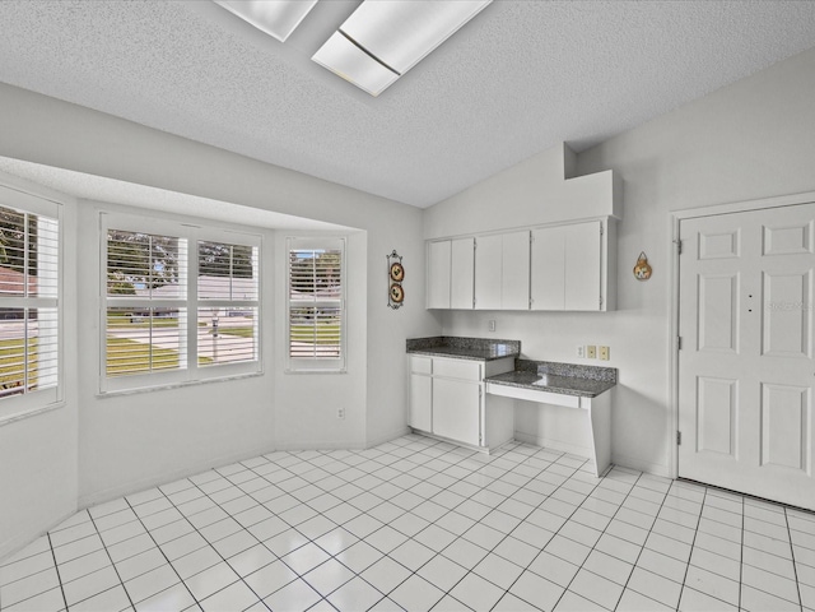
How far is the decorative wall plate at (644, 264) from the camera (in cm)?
334.0
